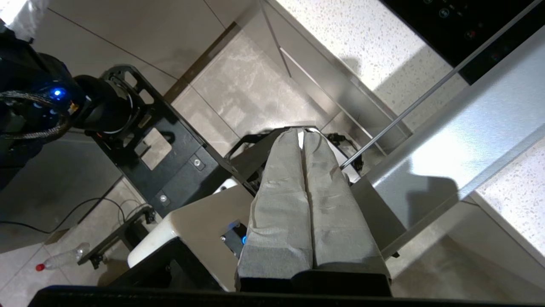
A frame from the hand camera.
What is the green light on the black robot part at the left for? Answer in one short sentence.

The light is blue, not green, and the photo doesn't show what it's for.

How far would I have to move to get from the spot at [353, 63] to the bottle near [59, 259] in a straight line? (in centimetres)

183.2

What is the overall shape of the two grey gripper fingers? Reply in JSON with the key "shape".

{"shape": "long and tapered"}

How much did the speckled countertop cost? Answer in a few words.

Can't tell from the photo.

